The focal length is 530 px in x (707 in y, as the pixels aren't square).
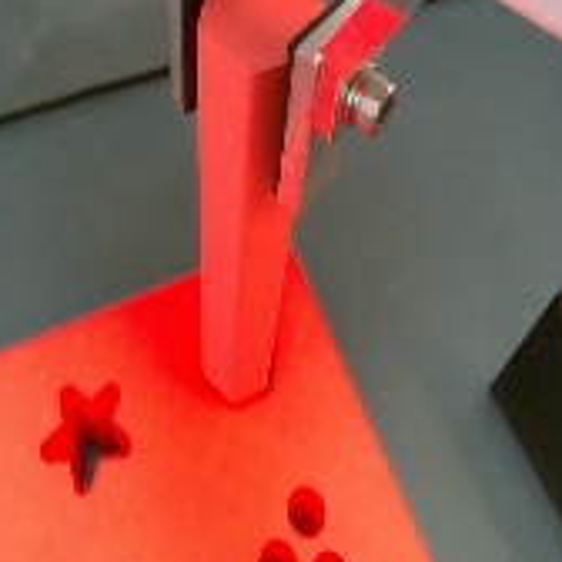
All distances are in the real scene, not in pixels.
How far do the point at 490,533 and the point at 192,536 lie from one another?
0.147 meters

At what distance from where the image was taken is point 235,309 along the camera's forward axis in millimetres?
181

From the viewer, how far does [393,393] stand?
29.2 cm

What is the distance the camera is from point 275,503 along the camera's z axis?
0.211 metres

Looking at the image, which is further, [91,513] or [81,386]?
[81,386]

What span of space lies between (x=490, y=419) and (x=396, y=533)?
105 mm

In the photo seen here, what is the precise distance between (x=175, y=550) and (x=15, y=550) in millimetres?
61

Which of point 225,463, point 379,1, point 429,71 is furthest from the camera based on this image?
point 429,71

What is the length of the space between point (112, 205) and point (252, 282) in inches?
7.35

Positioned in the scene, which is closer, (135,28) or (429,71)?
(135,28)

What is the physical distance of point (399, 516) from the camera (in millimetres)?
214

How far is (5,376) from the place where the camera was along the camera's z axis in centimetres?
22.1

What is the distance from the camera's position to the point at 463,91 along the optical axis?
16.06 inches

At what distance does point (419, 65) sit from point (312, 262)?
6.94 inches

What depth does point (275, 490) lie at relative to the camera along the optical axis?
0.213 m

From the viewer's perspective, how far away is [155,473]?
211mm

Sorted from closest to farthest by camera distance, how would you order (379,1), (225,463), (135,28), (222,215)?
(379,1) → (222,215) → (225,463) → (135,28)

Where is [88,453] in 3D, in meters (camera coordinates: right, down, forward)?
(-0.091, 0.061, 0.243)

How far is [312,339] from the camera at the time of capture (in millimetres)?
245

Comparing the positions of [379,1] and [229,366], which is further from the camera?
[229,366]

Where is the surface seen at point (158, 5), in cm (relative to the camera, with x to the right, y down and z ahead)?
(-9.0, -15.4, 37.3)

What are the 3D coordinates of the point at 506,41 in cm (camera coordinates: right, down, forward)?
(18.3, -14.7, 44.0)

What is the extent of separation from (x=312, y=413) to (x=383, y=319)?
0.098 metres
